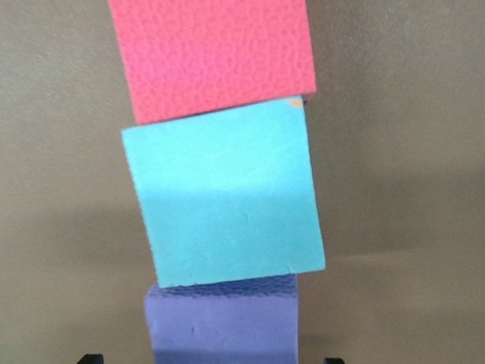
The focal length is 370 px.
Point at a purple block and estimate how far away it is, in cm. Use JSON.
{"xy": [223, 357], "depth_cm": 14.2}
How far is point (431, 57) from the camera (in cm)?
15.7
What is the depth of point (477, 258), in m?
0.178
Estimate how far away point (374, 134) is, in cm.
16.8
